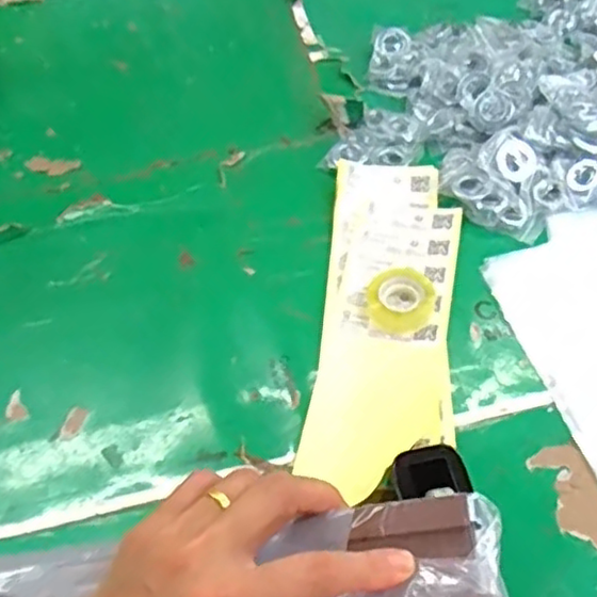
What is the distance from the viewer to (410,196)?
25.02 inches

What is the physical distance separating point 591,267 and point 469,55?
0.252m

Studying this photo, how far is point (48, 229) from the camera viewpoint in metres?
0.640

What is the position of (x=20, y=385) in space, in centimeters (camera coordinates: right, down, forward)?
(-20.4, 6.6, 54.3)

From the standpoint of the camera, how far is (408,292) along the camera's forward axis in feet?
1.850

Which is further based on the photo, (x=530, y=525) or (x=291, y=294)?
(x=291, y=294)

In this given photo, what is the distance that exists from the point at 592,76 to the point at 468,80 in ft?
0.367

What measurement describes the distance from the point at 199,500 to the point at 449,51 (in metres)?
0.550

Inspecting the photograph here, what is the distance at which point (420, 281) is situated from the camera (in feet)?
1.864

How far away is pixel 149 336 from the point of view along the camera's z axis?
56.4cm

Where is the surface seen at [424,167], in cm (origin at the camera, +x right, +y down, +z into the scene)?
(11.5, -11.6, 65.3)

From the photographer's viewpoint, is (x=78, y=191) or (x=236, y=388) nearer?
(x=236, y=388)

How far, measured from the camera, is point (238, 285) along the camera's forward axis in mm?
589

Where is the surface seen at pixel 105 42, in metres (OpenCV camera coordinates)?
(-0.203, -0.270, 0.807)

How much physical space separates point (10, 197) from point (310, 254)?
0.283m

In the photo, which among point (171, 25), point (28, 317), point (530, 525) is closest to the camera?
point (530, 525)

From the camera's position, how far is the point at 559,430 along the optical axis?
487 mm

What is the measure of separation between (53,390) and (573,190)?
0.449m

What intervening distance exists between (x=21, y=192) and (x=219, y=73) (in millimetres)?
239

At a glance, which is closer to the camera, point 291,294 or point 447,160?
point 291,294

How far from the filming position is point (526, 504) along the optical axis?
1.504ft

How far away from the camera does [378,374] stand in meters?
0.527

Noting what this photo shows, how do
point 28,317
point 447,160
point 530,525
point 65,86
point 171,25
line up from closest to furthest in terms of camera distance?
point 530,525, point 28,317, point 447,160, point 65,86, point 171,25
